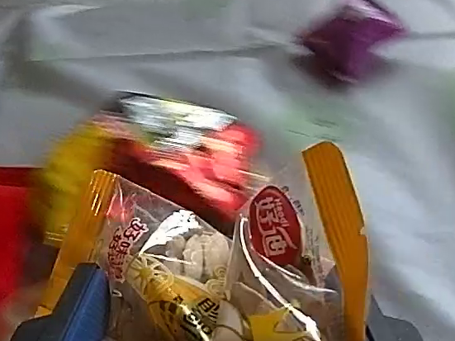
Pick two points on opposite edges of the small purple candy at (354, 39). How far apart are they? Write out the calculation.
Physical span ≈ 4.3 cm
Endpoints: (331, 15), (377, 63)
Span in the image = sqrt((377 - 331)^2 + (63 - 15)^2) = 66 px
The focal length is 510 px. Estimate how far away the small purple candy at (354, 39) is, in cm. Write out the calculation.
Depth = focal length * physical span / span in the image = 510 * 4.3 / 66 = 33.2 cm
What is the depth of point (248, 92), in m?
0.316
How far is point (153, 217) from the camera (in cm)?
12.8
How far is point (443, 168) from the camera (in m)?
0.237
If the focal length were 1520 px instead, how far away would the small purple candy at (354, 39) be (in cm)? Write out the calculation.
Depth = focal length * physical span / span in the image = 1520 * 4.3 / 66 = 99.0 cm
